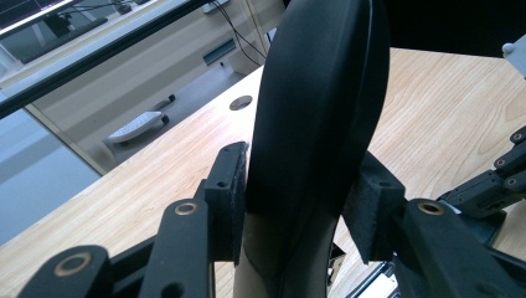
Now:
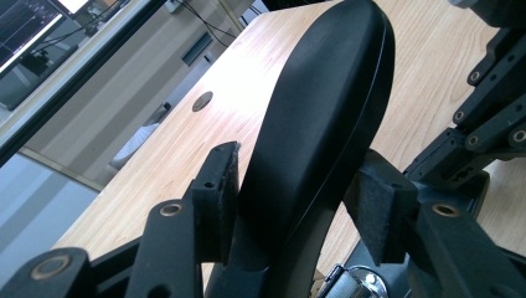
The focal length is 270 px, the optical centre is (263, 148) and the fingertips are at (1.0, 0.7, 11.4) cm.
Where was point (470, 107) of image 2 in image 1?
[512, 158]
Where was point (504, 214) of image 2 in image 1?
[515, 244]
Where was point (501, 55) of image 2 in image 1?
out of view
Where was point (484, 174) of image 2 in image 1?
[503, 213]
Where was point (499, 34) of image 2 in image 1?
out of view
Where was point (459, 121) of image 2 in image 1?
[501, 166]
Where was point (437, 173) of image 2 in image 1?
[474, 201]
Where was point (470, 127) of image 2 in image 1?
[508, 172]
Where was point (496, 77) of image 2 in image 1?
out of view
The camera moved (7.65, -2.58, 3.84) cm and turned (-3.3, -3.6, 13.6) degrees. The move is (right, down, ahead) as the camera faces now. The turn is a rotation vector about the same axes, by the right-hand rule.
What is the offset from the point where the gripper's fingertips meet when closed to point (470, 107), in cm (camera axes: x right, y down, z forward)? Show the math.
In image 1: (512, 158)
Lens distortion: small
Corrected for the turn = (512, 158) rotated by (3.3, 3.6, -13.6) degrees = (540, 78)
Parallax in x = 540 - 470 = 70 px
Pixels from centre = 540 - 263 = 277 px
Depth = (focal length * move right - pixels from centre * move ahead) / parallax = (270 * 7.65 - 277 * 3.84) / 70 = (2065.5 - 1063.68) / 70 = 1001.82 / 70 = 14.3 cm
Right of the camera ~ 11.1 cm
Down from the camera ~ -2.2 cm
Offset = (right, down, depth) - fingertips = (11.1, -2.2, 14.3) - (1.0, 0.7, 11.4) = (10.1, -2.9, 2.9) cm
Between the fingers? no
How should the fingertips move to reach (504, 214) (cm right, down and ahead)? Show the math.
In image 1: (515, 244)
Lens distortion: small
Corrected for the turn = (515, 244) rotated by (3.3, 3.6, -13.6) degrees = (560, 166)
Parallax in x = 560 - 504 = 56 px
Pixels from centre = 560 - 263 = 297 px
Depth = (focal length * move right - pixels from centre * move ahead) / parallax = (270 * 7.65 - 297 * 3.84) / 56 = (2065.5 - 1140.48) / 56 = 925.02 / 56 = 16.5 cm
Right of the camera ~ 14.9 cm
Down from the camera ~ 4.1 cm
Offset = (right, down, depth) - fingertips = (14.9, 4.1, 16.5) - (1.0, 0.7, 11.4) = (13.9, 3.4, 5.1) cm
Between the fingers? no
